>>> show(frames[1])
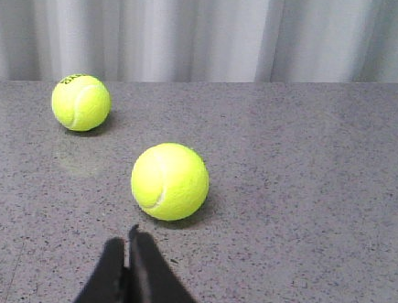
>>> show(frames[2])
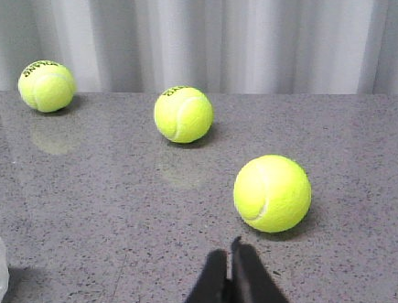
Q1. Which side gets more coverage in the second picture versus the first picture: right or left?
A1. Left

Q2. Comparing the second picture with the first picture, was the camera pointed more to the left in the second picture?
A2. Yes

